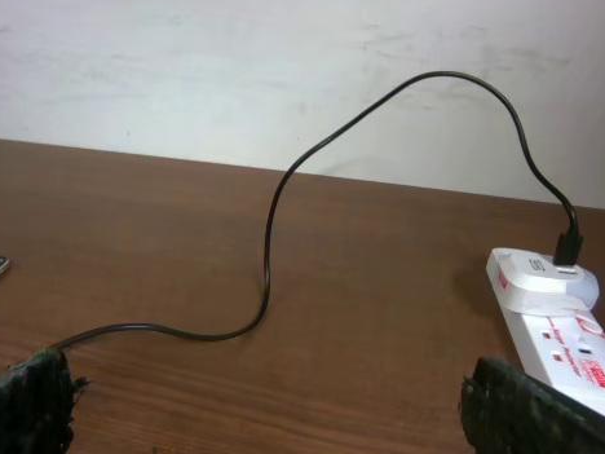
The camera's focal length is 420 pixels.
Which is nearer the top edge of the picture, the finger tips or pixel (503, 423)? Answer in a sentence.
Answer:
The finger tips are nearer the top of the picture than pixel (503, 423).
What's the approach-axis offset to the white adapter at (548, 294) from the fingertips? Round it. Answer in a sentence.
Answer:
Depth-wise, along the approach, the white adapter at (548, 294) lies in front of the fingers by 20 centimetres.
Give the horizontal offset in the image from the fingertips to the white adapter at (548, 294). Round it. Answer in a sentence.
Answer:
Lining my fingers up with the white adapter at (548, 294) takes a sideways move of 21 centimetres right.
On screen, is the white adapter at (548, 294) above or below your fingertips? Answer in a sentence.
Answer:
The white adapter at (548, 294) appears above the fingertips in the image.
